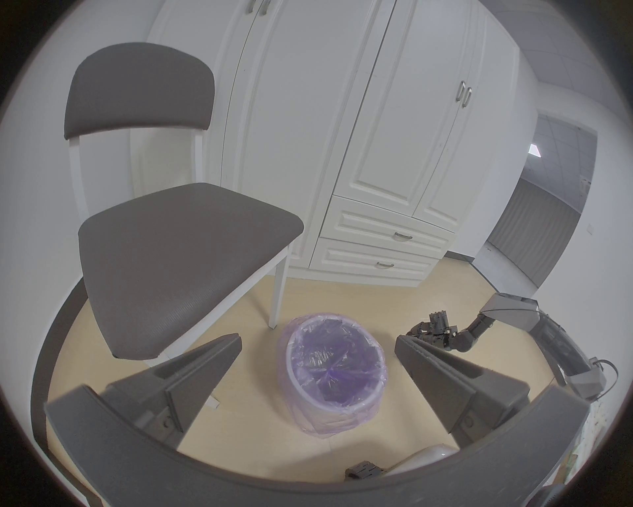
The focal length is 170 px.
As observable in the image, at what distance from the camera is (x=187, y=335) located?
165 mm

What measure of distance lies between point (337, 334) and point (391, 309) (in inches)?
21.70

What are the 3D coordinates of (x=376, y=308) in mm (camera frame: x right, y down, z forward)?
(311, 274, 829)

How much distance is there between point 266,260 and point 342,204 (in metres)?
0.463

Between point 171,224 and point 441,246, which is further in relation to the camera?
point 441,246

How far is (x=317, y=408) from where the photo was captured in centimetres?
24.2

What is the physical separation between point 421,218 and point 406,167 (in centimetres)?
26.8

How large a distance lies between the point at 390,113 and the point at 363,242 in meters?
0.528

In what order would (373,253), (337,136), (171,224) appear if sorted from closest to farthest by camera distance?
(171,224), (337,136), (373,253)

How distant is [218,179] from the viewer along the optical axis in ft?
1.682

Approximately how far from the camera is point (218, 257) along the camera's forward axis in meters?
0.209

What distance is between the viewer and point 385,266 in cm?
87.7

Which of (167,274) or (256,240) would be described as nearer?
(167,274)

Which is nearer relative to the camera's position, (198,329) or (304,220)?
(198,329)

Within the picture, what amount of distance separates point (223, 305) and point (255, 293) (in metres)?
0.515

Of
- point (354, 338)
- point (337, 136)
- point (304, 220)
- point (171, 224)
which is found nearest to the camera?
point (171, 224)

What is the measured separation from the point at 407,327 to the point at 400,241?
0.440 metres

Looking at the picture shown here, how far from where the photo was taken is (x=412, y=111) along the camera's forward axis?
443 mm

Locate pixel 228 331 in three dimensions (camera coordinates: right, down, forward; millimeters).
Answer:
(-315, 274, 540)

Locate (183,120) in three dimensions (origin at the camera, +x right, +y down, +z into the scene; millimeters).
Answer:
(-333, -335, 288)

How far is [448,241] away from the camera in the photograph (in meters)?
0.837

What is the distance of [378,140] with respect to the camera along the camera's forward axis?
1.661ft

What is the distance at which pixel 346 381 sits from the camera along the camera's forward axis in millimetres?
360
